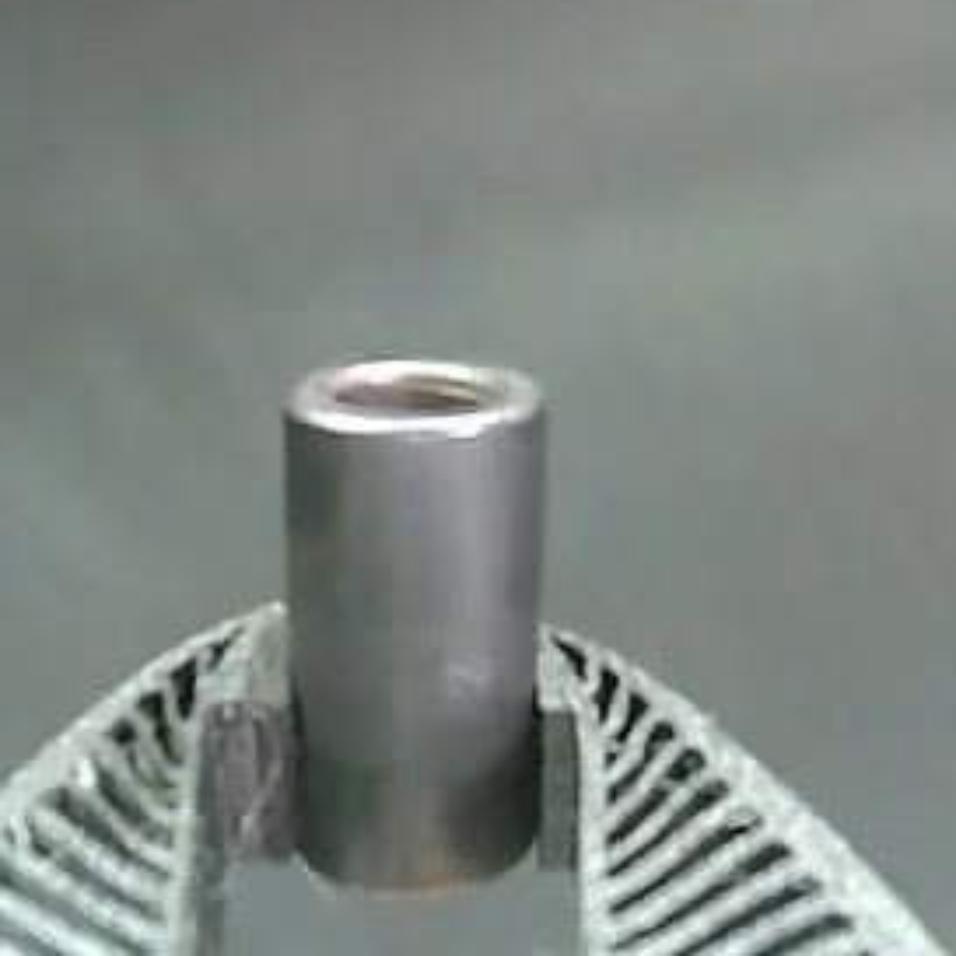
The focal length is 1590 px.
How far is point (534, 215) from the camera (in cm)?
31.2
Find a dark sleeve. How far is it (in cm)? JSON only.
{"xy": [414, 583], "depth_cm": 11.7}
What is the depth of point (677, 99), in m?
0.34
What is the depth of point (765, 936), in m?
0.09
